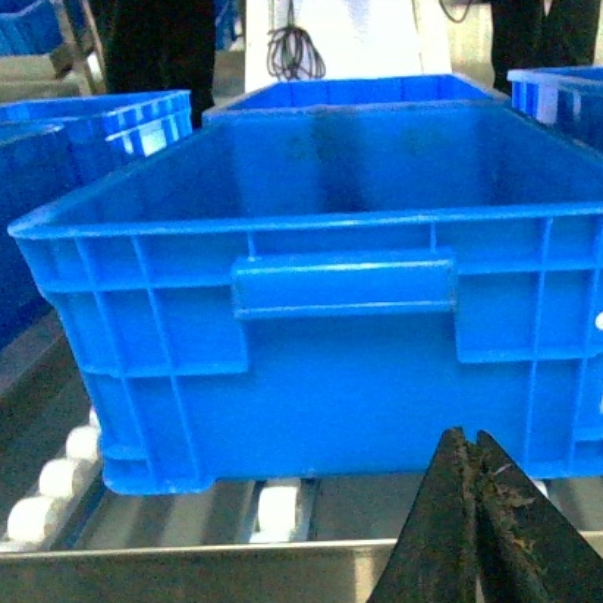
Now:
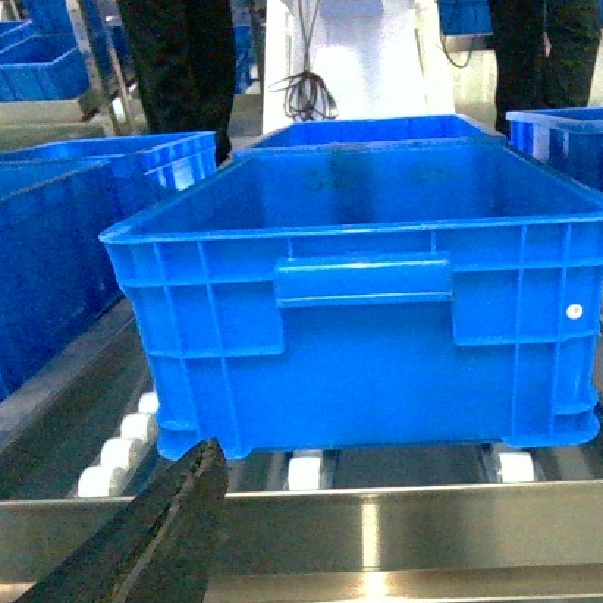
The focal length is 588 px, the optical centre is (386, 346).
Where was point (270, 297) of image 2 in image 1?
[229, 305]
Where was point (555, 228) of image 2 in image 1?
[586, 219]
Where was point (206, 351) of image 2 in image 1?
[152, 369]
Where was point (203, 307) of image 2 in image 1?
[146, 316]
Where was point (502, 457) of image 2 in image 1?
hidden
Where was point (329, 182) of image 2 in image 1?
[311, 151]
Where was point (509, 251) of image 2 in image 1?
[528, 248]
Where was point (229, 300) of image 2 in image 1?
[179, 307]
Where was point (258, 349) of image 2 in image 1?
[217, 368]
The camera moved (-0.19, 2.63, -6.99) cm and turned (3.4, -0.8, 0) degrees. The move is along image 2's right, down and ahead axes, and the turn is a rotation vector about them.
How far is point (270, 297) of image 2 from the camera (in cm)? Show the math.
In image 1: (229, 305)
Lens distortion: small
Without the rotation = (229, 305) rotated by (-3.4, 0.8, 0) degrees = (238, 340)
Disparity in y = 340 - 297 = 43 px
Pixels from centre = 340 - 346 = -6 px
Depth = (focal length · move down - pixels from centre · move ahead) / disparity = (588 · 2.63 - (-6) · (-6.99)) / 43 = (1546.44 - 41.94) / 43 = 1504.5 / 43 = 35.0 cm
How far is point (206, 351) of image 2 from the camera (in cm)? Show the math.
In image 1: (152, 369)
Lens distortion: small
Without the rotation = (152, 369) rotated by (-3.4, 0.8, 0) degrees = (161, 404)
Disparity in y = 404 - 351 = 53 px
Pixels from centre = 404 - 346 = 58 px
Depth = (focal length · move down - pixels from centre · move ahead) / disparity = (588 · 2.63 - 58 · (-6.99)) / 53 = (1546.44 - (-405.42)) / 53 = 1951.86 / 53 = 36.8 cm
